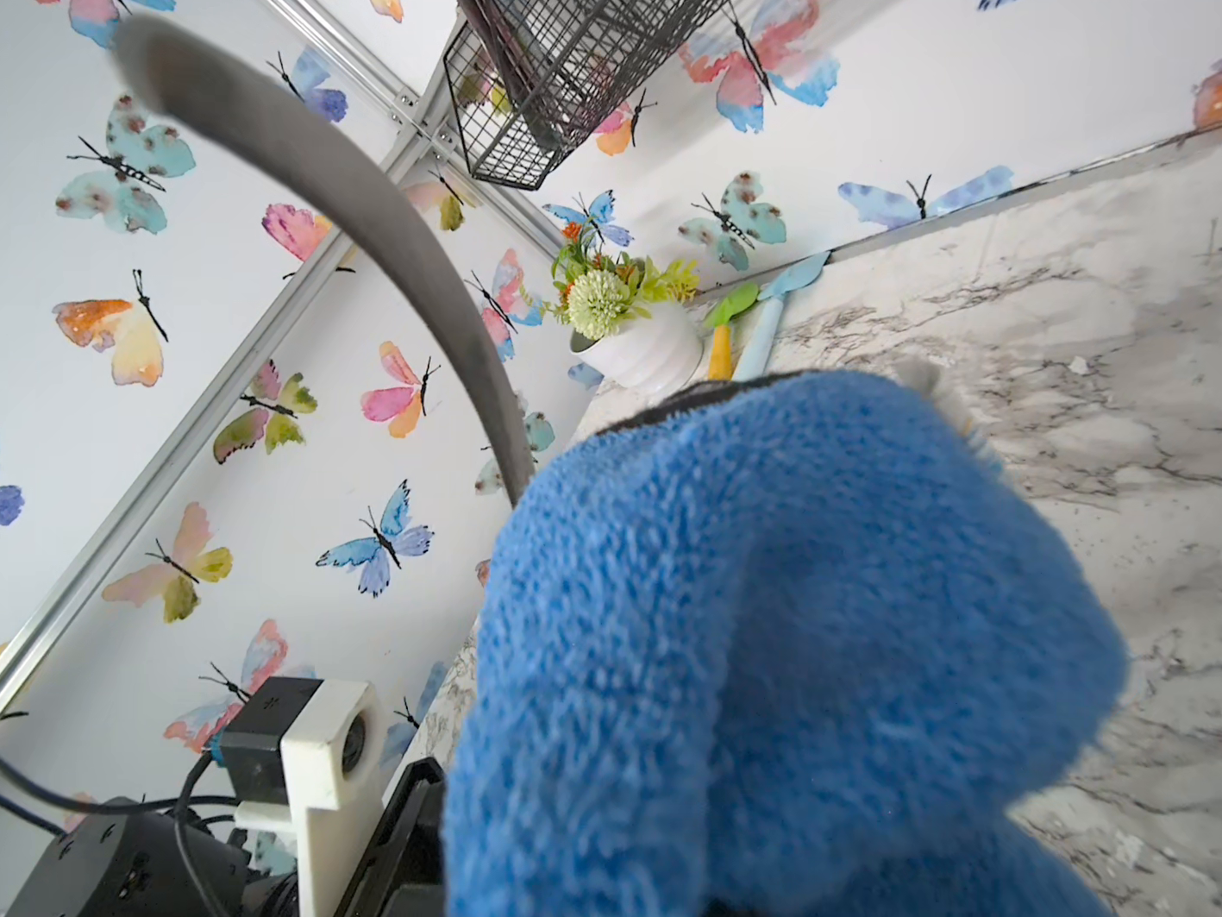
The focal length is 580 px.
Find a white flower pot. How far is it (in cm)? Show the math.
Position in the image: (648, 356)
Opposite edges: (612, 380), (693, 326)
Apparent span = √((693 − 612)² + (380 − 326)²) = 97 px
Physical span ≈ 10.7 cm
Depth = focal length × physical span / apparent span = 580 × 10.7 / 97 = 64.0 cm
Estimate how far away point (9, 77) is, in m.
0.603
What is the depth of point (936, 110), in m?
0.453
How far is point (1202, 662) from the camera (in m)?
0.229
